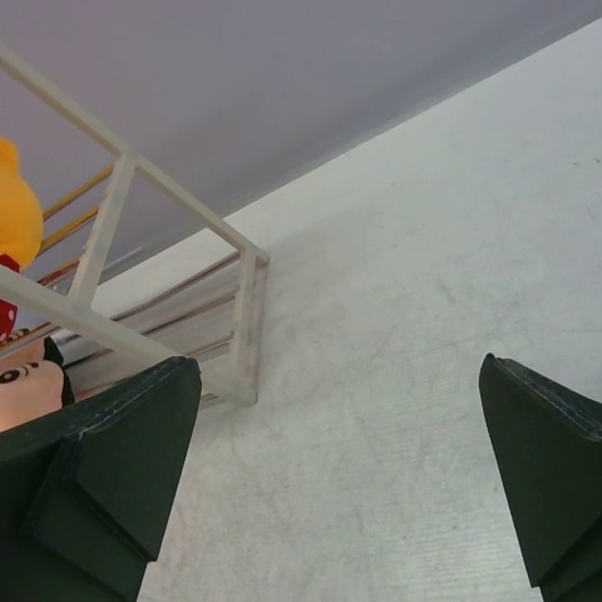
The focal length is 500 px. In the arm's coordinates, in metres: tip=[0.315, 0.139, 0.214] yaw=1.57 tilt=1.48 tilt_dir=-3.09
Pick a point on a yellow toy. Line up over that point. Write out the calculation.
Yellow toy: pixel (4, 231)
Spot straight below the gripper: (542, 497)
Gap right in the image ≈ -0.324 m
Gap up in the image ≈ 0.209 m
Image right, in the arm's axes = (cos(yaw), sin(yaw)) = (cos(1.57), sin(1.57)) = (0.001, 1.000)
Image up, in the arm's axes = (-sin(yaw), cos(yaw)) = (-1.000, 0.001)
Move = gap right * image right + gap up * image up = -0.324 * (0.001, 1.000) + 0.209 * (-1.000, 0.001) = (-0.209, -0.324) m
Goal = tip + move = (0.315, 0.139) + (-0.209, -0.324) = (0.106, -0.185) m
Length of the move = sqrt((-0.209)^2 + (-0.324)^2) = 0.386 m
Already lined up (within 0.02 m)? 0.386 >= 0.02, so no
